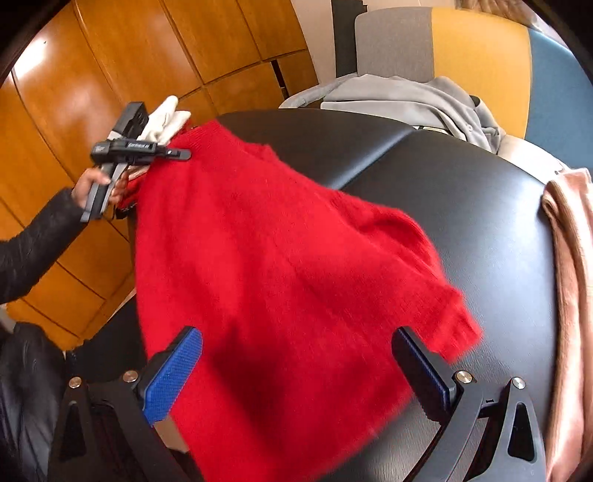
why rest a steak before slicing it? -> Resting helps the meat hold on to its juices when you cut it.
Give me the range from the camera to the red sweater at pixel (282, 260). In centimeters, please. Round it. Don't use digits. -> Twenty centimetres
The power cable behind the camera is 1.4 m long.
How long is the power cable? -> The power cable is 1.4 m long.
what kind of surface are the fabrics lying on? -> They're on a black, padded, leather-like surface.
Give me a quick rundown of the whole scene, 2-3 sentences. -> A large piece of red fabric is draped over a black padded surface, with a hand-held gripper at its upper left corner and another gripper's jaws in the foreground. Grey and peach fabric items lie around it. Behind are glossy wood panels and a backrest with grey, yellow and blue sections.
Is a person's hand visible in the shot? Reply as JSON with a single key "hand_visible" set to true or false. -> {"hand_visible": true}
